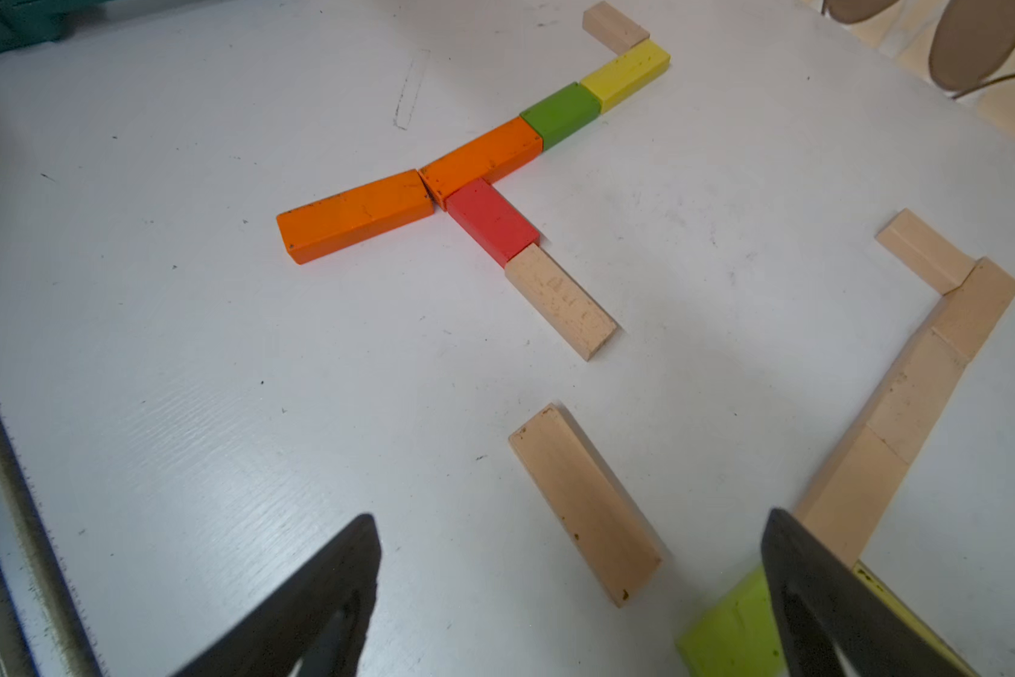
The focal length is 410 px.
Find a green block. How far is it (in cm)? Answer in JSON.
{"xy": [570, 107], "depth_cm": 32.7}
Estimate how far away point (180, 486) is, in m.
0.200
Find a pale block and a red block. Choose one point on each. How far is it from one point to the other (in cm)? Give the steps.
Pale block: pixel (932, 258), depth ≈ 29.9 cm
Red block: pixel (481, 210), depth ≈ 27.5 cm
Difference across the image ≈ 32.9 cm
Depth difference = 29.9 − 27.5 = 2.4 cm
Straight-line distance = √(difference across the image² + depth difference²) = √(32.9² + 2.4²) = 33.0 cm
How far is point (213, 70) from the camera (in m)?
0.321
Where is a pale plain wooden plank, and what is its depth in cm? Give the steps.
Location: (598, 517)
Opposite edges: (560, 522), (616, 484)
Size in the image = √((616 − 560)² + (522 − 484)²) = 68 px
True size ≈ 3.3 cm
Depth = focal length × true size / size in the image = 410 × 3.3 / 68 = 19.9 cm
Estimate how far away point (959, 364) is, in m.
0.260
